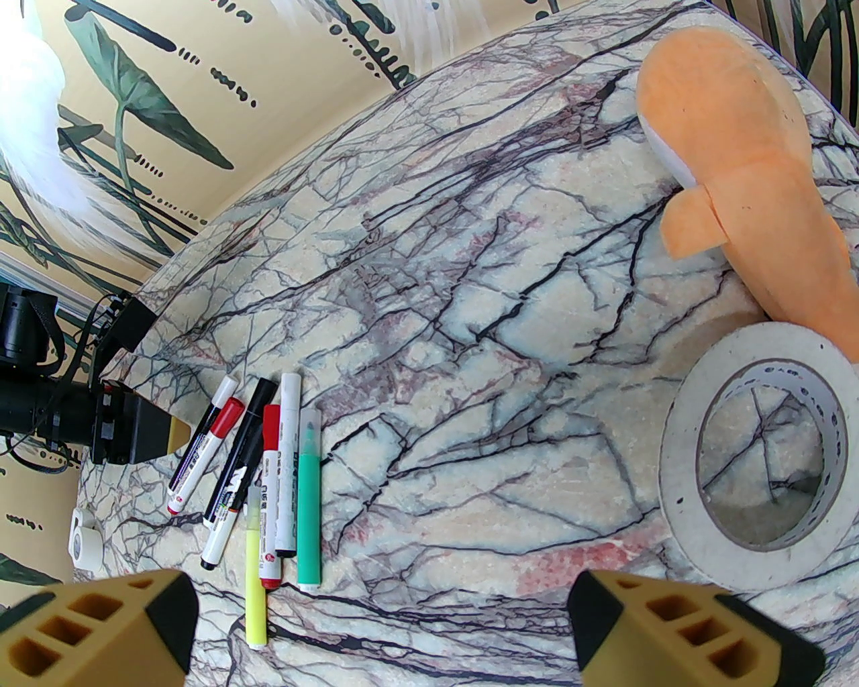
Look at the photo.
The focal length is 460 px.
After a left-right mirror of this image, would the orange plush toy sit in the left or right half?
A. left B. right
A. left

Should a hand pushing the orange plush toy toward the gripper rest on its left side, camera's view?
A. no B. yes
A. no

